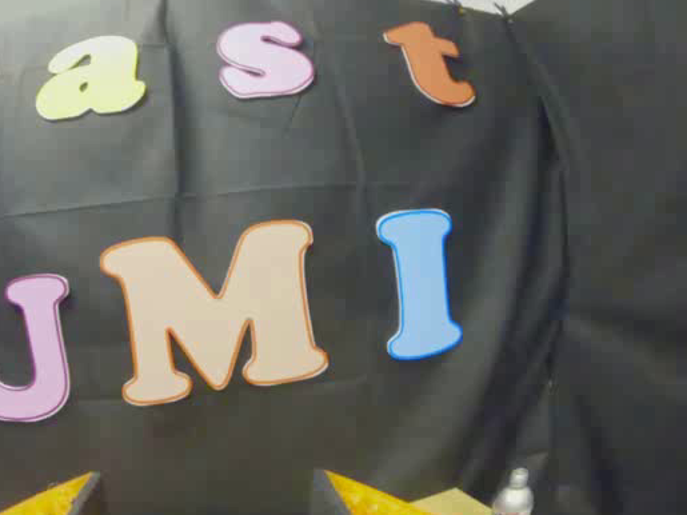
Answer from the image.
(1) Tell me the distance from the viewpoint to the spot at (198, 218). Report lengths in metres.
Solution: 0.710
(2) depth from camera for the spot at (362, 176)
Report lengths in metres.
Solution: 0.823
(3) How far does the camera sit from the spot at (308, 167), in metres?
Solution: 0.793
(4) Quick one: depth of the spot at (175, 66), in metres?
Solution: 0.774
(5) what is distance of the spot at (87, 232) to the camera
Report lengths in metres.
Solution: 0.646
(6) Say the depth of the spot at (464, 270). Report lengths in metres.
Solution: 0.865
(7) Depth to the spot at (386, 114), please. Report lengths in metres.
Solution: 0.873
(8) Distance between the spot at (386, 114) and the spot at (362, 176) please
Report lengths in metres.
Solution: 0.184
